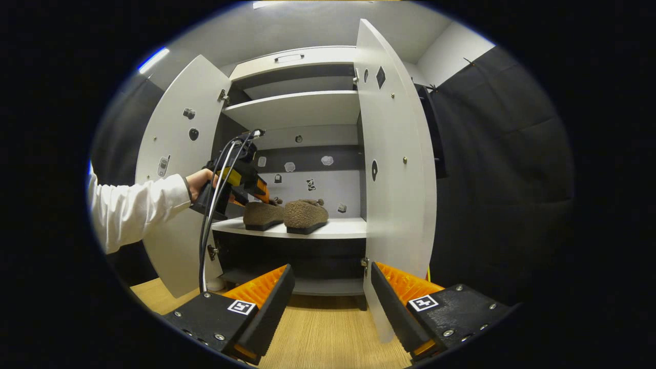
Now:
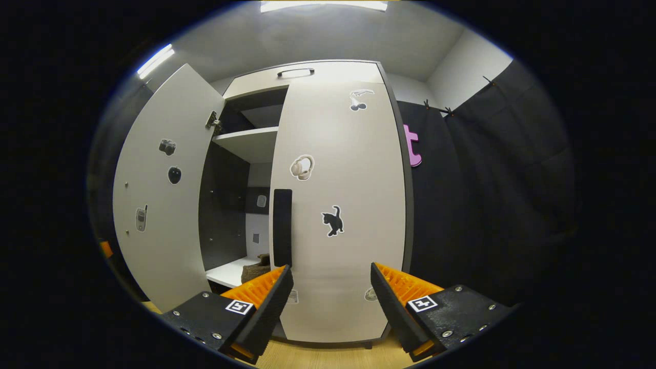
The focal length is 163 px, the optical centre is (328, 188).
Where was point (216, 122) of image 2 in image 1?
[225, 97]
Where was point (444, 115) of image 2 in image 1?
[429, 91]
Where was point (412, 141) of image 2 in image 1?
hidden
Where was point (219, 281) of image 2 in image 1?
[224, 228]
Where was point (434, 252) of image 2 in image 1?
hidden
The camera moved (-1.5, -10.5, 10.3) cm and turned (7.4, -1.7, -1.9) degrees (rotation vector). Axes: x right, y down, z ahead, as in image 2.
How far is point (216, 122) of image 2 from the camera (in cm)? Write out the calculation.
Match in image 1: (225, 97)
Lens distortion: too large to triangulate
Depth ≈ 35.6 cm
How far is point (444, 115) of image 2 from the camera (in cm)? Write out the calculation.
Match in image 1: (429, 91)
Lens distortion: too large to triangulate
Depth ≈ 88.5 cm
